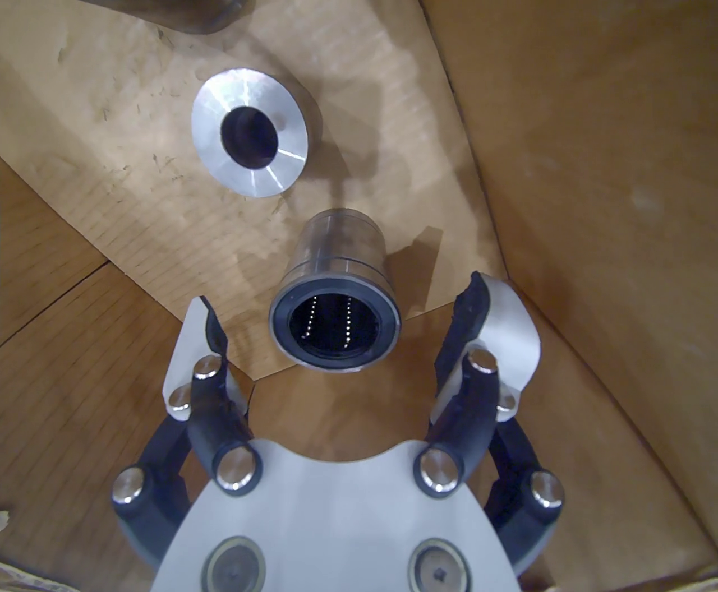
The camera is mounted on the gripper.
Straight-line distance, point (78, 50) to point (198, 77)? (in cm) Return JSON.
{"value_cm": 5.6}
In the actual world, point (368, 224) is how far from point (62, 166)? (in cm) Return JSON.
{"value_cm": 16.6}
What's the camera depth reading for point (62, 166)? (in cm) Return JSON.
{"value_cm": 13.0}
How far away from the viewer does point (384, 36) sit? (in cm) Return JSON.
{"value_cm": 10.3}
